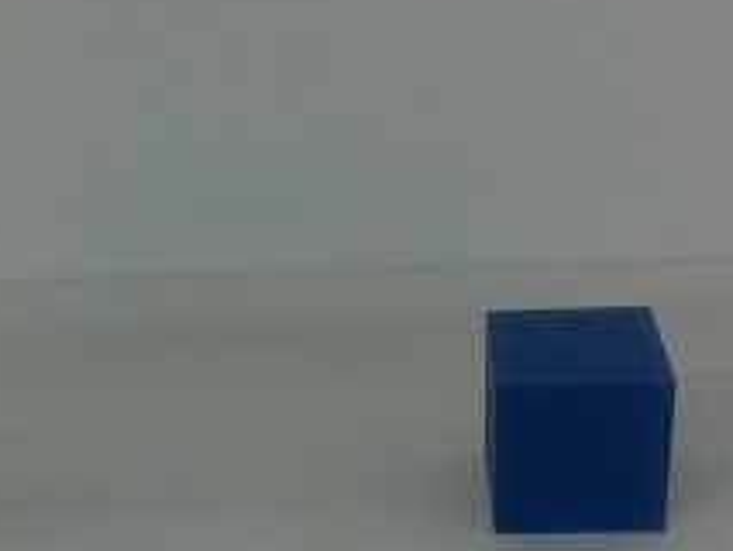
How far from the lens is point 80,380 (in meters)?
0.561

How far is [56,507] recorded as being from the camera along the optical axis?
1.571 ft

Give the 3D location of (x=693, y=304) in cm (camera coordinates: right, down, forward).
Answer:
(12.4, 1.2, 60.8)

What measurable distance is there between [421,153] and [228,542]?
215 mm

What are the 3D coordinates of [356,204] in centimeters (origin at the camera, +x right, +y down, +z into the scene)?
(-0.4, -2.8, 63.0)

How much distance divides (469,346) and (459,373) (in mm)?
23

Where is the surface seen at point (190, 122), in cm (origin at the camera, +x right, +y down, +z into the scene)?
(-6.9, -6.0, 61.5)

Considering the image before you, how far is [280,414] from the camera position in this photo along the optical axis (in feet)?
1.745

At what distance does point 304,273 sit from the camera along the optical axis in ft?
2.111

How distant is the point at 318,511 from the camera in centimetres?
47.4

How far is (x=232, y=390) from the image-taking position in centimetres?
55.2

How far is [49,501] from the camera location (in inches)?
19.02

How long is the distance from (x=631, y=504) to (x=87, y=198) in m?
0.275

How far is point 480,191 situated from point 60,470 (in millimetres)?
215

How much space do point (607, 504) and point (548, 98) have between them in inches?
8.20

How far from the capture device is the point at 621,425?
44.1 cm

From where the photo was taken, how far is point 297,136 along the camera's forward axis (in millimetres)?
618
